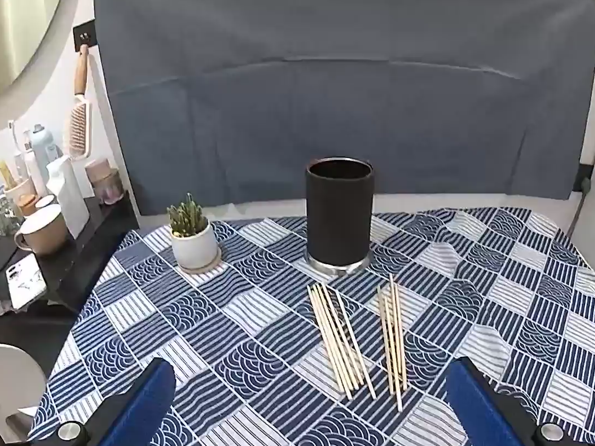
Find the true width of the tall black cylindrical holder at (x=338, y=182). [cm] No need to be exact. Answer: roughly 10 cm
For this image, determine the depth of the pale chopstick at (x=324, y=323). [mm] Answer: I'd say 459 mm.
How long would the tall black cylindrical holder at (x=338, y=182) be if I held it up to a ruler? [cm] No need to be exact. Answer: I'd guess 19 cm.
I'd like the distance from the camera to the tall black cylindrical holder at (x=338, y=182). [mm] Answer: About 458 mm.
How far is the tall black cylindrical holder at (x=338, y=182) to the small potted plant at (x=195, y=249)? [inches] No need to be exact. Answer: Somewhere around 10 in.
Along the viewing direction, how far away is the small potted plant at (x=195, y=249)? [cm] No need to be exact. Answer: 53 cm.
